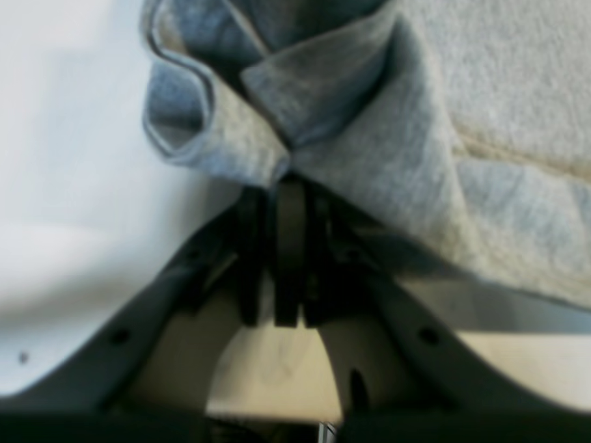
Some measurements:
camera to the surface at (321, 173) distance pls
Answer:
The surface at (321, 173) sits about 4.2 in away.
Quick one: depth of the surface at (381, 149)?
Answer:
Roughly 4.3 in from the viewpoint.
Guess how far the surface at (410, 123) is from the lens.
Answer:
It's 4.3 in away.
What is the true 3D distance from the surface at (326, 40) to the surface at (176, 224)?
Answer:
Approximately 3.0 in.
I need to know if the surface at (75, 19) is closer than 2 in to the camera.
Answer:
Nope.
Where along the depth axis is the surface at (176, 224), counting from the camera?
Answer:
Its depth is about 4.7 in.
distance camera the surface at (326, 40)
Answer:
About 4.3 in.
